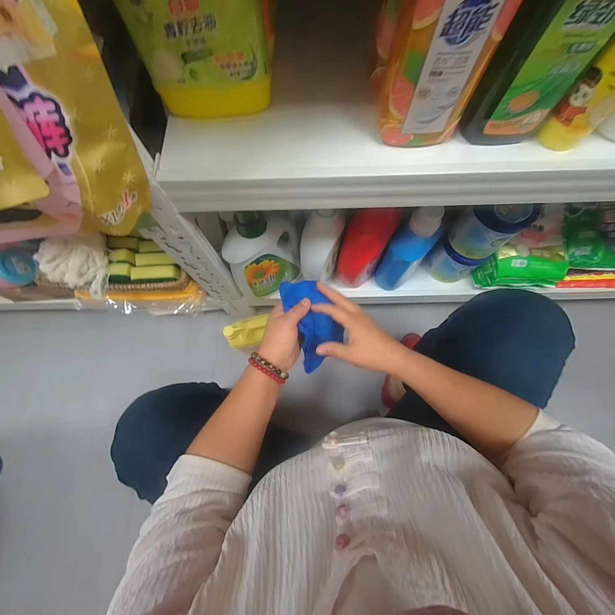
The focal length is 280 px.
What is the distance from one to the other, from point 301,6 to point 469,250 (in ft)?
1.794

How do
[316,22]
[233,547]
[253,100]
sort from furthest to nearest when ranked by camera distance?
[316,22] > [253,100] > [233,547]

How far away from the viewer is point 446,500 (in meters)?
0.216

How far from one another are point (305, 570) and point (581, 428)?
122.0 cm

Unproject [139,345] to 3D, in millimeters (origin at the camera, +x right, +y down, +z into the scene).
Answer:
(-571, 128, 934)

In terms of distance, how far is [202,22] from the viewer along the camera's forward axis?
0.925 feet

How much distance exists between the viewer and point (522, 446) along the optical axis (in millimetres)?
310

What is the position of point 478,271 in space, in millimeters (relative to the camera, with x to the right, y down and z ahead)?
(457, -97, 735)

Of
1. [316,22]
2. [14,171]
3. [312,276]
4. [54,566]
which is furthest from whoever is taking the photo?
[54,566]

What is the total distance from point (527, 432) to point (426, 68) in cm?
40.6

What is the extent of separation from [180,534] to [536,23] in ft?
1.955

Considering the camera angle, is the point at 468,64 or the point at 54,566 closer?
the point at 468,64

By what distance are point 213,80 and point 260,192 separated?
0.143 meters

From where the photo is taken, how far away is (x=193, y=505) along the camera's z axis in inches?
12.57

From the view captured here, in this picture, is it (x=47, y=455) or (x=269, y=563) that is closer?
(x=269, y=563)

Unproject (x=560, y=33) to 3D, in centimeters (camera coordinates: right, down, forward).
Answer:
(22.2, -24.1, 24.2)

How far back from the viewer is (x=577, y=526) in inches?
6.98

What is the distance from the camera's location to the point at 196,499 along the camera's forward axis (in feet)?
1.068

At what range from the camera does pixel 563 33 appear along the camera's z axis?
243 mm

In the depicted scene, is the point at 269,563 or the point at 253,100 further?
the point at 253,100

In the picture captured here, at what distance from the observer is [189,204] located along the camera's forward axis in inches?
15.73

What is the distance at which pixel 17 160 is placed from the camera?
0.173 m

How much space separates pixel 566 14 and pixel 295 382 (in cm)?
79.3
